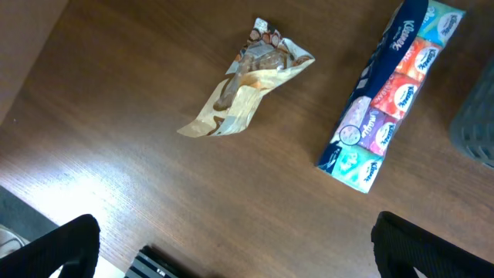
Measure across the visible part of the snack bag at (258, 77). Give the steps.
Actual span ≈ 16.6 cm
Edges: (218, 135), (287, 37)
Span in pixels = √((287 − 218)² + (135 − 37)²) = 120 px
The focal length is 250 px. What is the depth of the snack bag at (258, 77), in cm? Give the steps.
Distance from the camera = focal length × actual span ÷ span in pixels = 250 × 16.6 ÷ 120 = 34.6 cm
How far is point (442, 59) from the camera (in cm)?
37.3
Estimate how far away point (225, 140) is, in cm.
40.7
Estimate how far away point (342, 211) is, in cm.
38.0
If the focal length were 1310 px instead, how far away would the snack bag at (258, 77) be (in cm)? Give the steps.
Distance from the camera = focal length × actual span ÷ span in pixels = 1310 × 16.6 ÷ 120 = 181.2 cm
